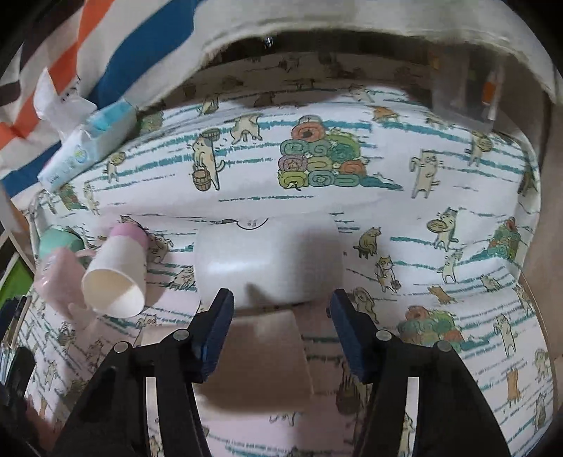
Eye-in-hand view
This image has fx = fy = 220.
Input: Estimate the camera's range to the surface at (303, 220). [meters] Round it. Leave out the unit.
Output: 0.17
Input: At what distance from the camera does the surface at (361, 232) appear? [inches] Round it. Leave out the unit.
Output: 9
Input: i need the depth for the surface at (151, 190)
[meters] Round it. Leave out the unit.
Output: 0.19
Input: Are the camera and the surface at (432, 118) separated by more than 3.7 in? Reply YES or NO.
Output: YES
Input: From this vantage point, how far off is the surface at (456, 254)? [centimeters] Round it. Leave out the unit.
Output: 20
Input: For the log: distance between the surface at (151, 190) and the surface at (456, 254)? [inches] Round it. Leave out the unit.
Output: 14
